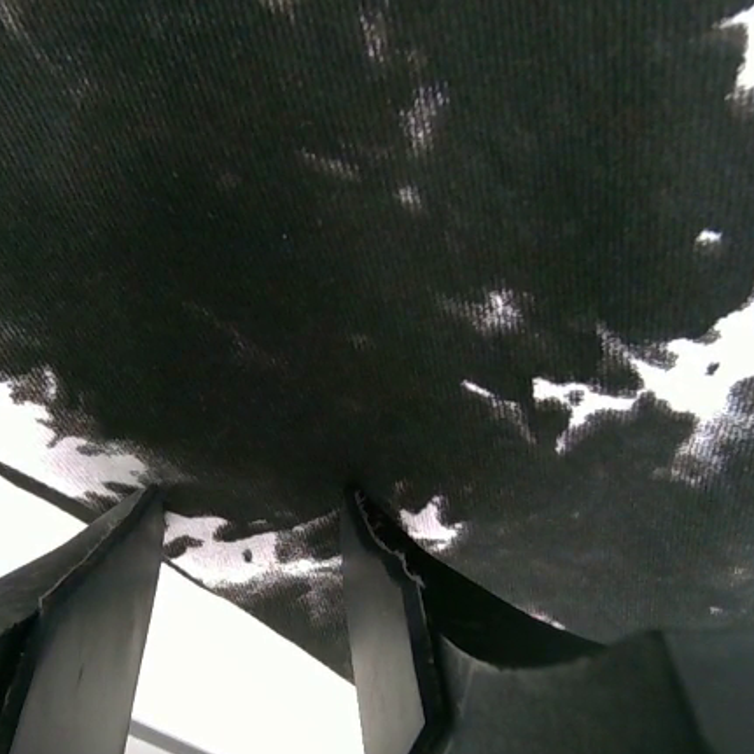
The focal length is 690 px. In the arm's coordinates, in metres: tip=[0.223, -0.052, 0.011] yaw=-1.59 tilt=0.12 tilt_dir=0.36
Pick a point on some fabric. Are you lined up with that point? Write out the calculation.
Fabric: at (492, 263)
Where the gripper would land: (251, 506)
Offset right in the picture ~ 0.037 m
Offset up in the picture ~ 0.066 m
Picture right, in the arm's axes = (cos(yaw), sin(yaw)) = (cos(-1.59), sin(-1.59)) = (-0.019, -1.000)
Picture up, in the arm's axes = (-sin(yaw), cos(yaw)) = (1.000, -0.019)
Move = offset right * picture right + offset up * picture up = 0.037 * (-0.019, -1.000) + 0.066 * (1.000, -0.019) = (0.065, -0.038) m
New position = tip + move = (0.223, -0.052) + (0.065, -0.038) = (0.288, -0.090) m
Distance to move = sqrt(0.065**2 + (-0.038)**2) = 0.075 m
Lined up (within 0.02 m)? 0.075 >= 0.02, so no
